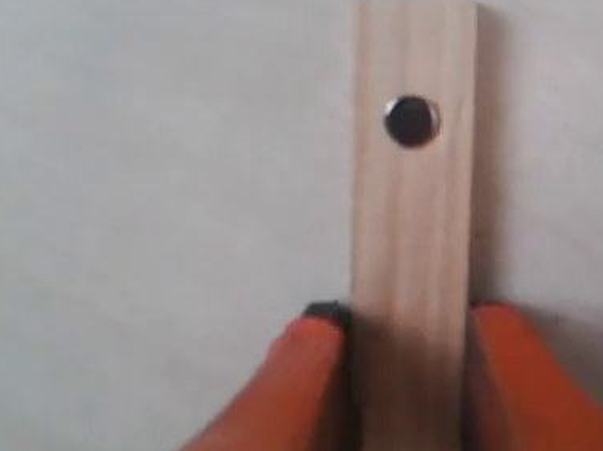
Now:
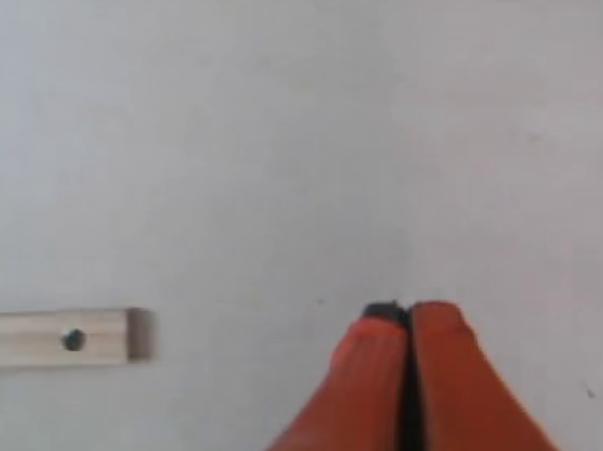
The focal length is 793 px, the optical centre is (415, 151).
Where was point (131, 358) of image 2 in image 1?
out of view
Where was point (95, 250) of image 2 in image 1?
out of view
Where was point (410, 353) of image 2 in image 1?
on the gripper
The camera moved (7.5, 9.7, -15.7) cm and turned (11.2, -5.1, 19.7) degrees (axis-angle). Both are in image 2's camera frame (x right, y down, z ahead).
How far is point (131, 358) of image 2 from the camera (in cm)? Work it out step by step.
Match in image 1: out of view, so can't triangulate
Estimated depth ~ 27.5 cm
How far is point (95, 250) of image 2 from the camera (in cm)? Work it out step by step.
Match in image 1: out of view, so can't triangulate
Estimated depth ~ 27.7 cm
